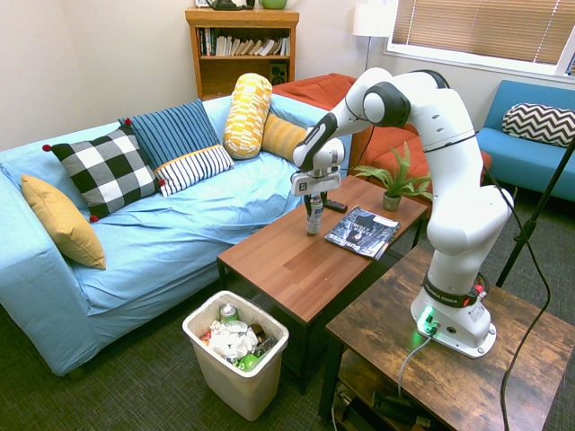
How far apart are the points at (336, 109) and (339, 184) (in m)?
0.41
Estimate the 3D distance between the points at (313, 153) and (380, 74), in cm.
30.7
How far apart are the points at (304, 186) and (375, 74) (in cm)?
51.7
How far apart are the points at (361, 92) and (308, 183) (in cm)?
46.3
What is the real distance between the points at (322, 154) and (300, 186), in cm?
19.1
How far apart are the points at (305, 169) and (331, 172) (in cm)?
19.2
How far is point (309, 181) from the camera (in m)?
1.32
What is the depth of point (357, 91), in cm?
92.9
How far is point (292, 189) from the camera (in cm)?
131.3
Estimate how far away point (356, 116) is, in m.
0.96
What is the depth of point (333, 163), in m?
1.19
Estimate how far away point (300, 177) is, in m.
1.29
